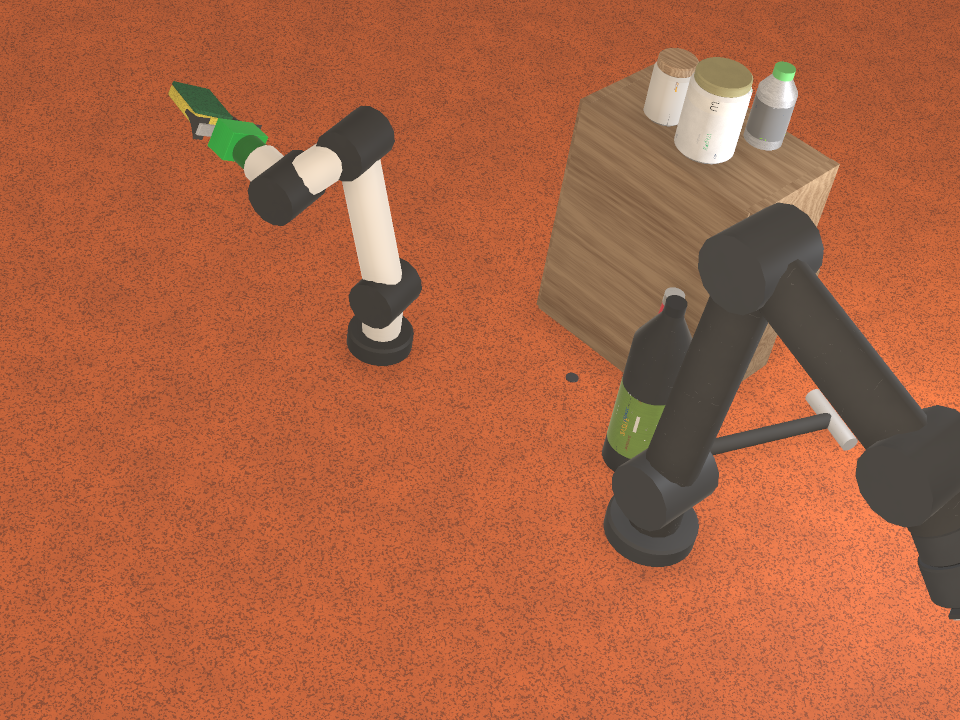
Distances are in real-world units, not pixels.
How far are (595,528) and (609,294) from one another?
0.390 meters

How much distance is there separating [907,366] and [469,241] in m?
0.757

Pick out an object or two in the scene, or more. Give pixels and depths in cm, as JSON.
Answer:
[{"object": "bottle", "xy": [772, 108], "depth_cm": 214.6}, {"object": "sponge", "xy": [198, 102], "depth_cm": 227.5}]

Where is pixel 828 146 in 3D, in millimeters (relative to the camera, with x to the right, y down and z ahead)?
(674, -413, 2949)

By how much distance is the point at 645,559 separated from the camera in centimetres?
211.8

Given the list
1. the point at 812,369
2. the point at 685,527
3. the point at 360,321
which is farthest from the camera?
the point at 360,321

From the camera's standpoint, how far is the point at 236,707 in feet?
6.176

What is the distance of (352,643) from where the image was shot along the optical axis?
1.973 meters

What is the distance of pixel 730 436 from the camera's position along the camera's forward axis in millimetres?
2303

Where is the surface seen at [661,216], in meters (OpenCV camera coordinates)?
(0.262, -0.207, 2.201)

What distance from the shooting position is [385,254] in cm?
223.9

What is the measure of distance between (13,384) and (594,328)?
886 mm

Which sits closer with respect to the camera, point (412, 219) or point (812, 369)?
point (812, 369)

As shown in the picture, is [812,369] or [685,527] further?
[685,527]

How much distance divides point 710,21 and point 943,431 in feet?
5.692

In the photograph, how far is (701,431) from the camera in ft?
6.456

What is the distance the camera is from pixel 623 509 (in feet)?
6.914

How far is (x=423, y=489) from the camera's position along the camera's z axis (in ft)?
7.150
